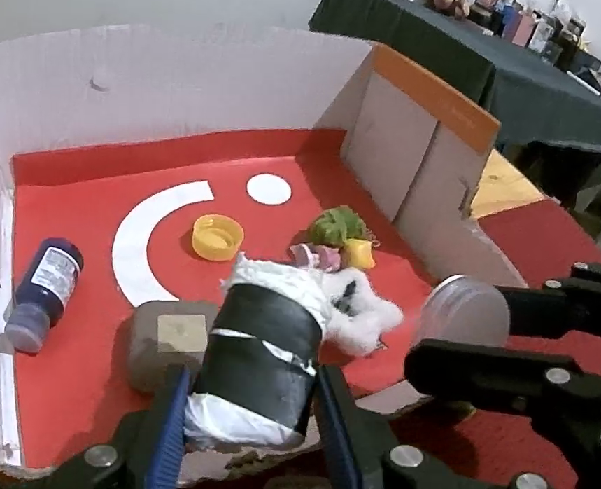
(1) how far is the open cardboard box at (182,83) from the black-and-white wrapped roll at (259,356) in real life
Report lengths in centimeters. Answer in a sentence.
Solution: The straight-line distance between the black-and-white wrapped roll at (259,356) and the open cardboard box at (182,83) is 21.4 cm.
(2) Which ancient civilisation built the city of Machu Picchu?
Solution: The Inca civilisation
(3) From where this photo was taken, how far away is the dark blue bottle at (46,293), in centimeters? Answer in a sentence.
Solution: Looking through the camera, the dark blue bottle at (46,293) is about 17.2 cm away.
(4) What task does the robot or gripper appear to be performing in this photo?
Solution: Gripping or handling a wrapped object
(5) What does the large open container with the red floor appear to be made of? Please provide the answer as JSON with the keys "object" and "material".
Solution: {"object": "open container", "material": "cardboard"}
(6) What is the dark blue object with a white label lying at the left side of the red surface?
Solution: It is a small bottle.
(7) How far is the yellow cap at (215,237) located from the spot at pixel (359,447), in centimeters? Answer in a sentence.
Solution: As the crow flies, the yellow cap at (215,237) to the spot at pixel (359,447) is 18.8 cm.
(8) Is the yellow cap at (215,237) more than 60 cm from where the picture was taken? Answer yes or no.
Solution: no
